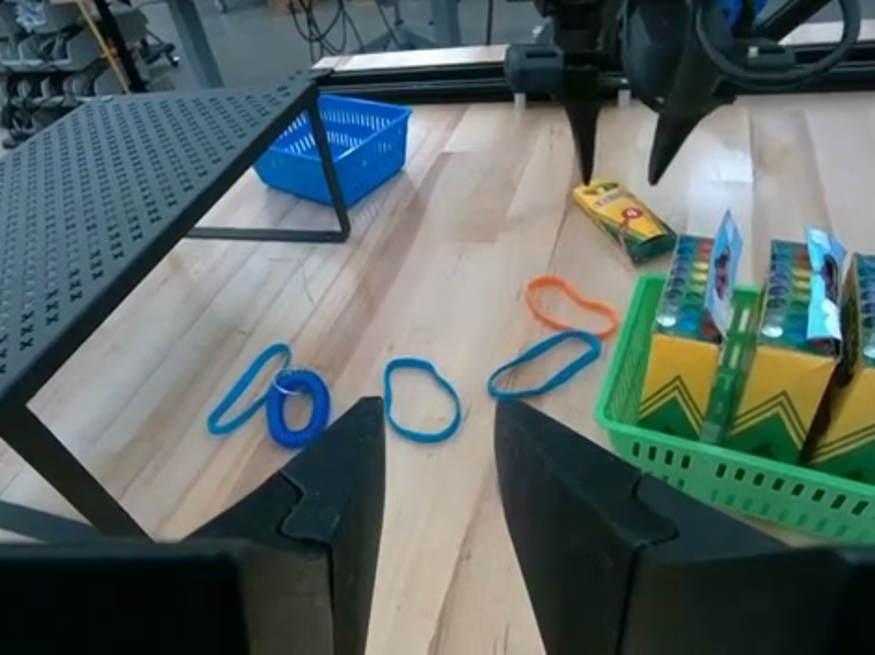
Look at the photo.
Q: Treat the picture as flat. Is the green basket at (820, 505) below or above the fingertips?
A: Below.
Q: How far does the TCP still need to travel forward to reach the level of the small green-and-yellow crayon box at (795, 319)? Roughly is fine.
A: About 122 millimeters.
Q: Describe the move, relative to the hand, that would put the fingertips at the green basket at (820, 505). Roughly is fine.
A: Right: 166 millimeters; down: 97 millimeters; forward: 108 millimeters.
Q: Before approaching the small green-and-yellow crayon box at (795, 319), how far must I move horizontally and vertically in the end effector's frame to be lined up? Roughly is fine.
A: Right: 147 millimeters; down: 21 millimeters.
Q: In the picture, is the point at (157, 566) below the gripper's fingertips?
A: Yes.
